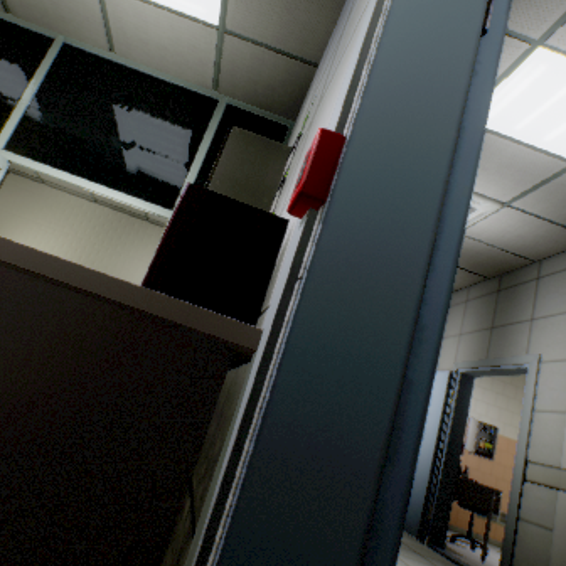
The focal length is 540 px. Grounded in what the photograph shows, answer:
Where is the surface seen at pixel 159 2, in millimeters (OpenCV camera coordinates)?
(-949, -2146, 3836)

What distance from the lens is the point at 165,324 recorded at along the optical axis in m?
1.10

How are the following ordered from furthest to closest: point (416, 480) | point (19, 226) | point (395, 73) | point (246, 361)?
point (19, 226) → point (416, 480) → point (246, 361) → point (395, 73)

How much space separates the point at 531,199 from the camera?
4.99 m

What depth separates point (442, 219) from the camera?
1097 millimetres

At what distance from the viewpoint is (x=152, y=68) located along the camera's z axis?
4763 mm

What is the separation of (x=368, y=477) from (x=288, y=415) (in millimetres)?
150

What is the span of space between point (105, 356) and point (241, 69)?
151 inches

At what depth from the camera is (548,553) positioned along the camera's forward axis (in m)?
4.91

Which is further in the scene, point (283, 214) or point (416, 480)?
point (416, 480)

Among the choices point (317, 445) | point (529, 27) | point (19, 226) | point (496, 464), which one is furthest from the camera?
point (496, 464)

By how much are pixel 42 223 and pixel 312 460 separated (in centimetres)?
986

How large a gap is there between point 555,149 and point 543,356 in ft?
7.93

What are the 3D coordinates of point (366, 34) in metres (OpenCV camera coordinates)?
(0.18, -0.53, 1.09)

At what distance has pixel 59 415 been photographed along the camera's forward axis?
1.03 metres

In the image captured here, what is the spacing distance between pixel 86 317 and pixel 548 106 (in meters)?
3.71

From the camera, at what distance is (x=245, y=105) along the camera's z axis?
15.9 feet

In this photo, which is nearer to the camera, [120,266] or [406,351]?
[406,351]

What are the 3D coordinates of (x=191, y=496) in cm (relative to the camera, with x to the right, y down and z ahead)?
(-26, 58, 160)

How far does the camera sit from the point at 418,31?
1.05m

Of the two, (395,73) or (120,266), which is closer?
(395,73)

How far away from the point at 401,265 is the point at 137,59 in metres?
4.54

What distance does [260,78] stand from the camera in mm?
4405
